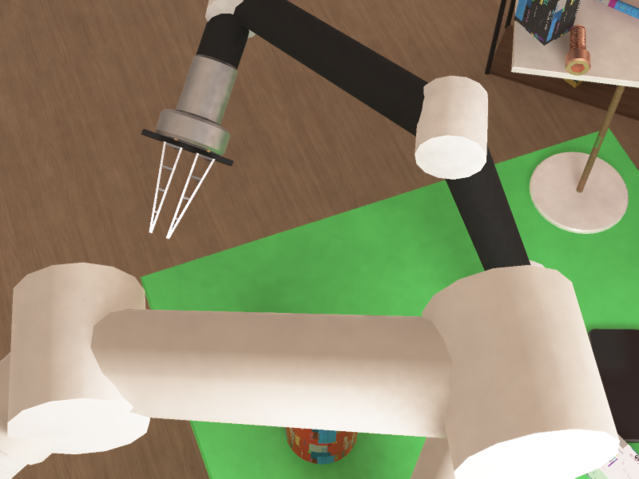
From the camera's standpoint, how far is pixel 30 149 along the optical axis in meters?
2.47

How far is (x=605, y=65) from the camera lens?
1024 millimetres

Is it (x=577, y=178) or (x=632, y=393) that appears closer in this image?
(x=632, y=393)

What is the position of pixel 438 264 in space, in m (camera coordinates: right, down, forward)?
(0.148, 0.031, 1.265)

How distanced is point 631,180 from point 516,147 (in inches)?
46.00

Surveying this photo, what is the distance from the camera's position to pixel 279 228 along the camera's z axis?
92.74 inches

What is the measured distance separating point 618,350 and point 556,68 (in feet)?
1.21

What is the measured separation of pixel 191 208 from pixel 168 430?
0.55 metres

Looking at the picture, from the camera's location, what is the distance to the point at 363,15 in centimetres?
273.0

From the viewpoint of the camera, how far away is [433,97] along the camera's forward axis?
0.83 m

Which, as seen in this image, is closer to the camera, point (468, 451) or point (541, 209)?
point (468, 451)

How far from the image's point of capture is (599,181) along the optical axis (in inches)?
52.32

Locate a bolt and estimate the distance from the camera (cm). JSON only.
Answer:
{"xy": [577, 53], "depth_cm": 100.0}

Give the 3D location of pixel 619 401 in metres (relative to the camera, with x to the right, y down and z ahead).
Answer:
(0.343, 0.186, 1.161)

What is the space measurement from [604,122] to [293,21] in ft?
1.46

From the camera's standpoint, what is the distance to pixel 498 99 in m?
2.58

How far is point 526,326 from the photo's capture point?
564mm
